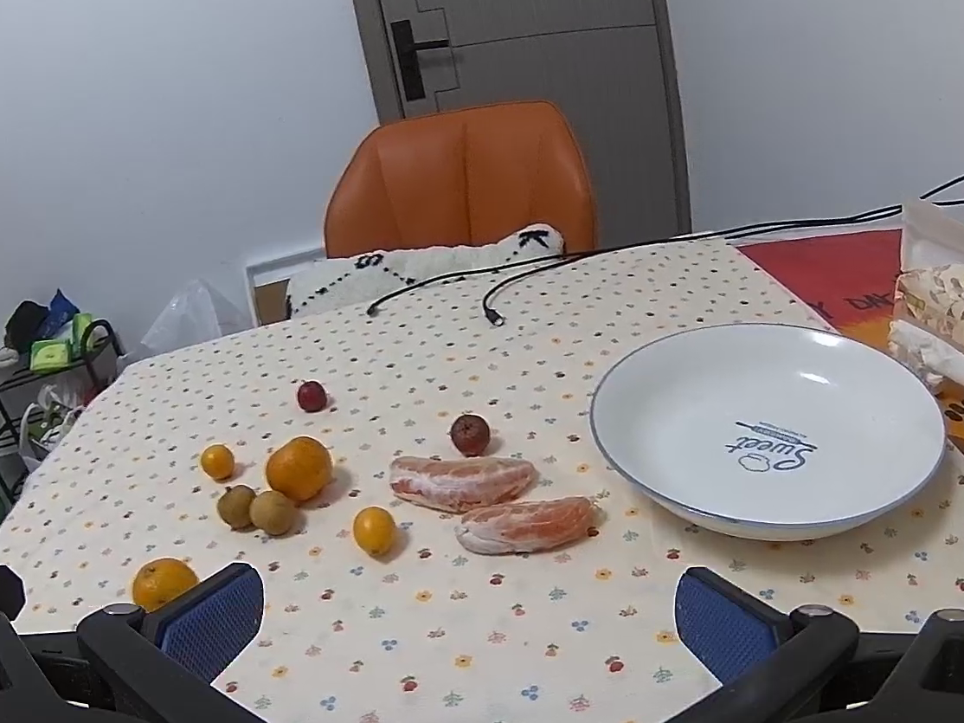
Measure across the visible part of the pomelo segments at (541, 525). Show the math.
True size ≈ 7.5 cm
Opposite edges: (456, 533), (599, 520)
Apparent size = sqrt((599 - 456)^2 + (533 - 520)^2) = 144 px
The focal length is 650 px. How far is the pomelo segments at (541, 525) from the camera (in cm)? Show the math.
Depth = focal length * true size / apparent size = 650 * 7.5 / 144 = 33.9 cm
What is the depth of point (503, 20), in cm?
158.1
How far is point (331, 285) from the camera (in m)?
1.04
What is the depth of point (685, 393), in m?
0.40
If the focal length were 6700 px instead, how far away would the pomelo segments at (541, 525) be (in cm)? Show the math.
Depth = focal length * true size / apparent size = 6700 * 7.5 / 144 = 349.0 cm
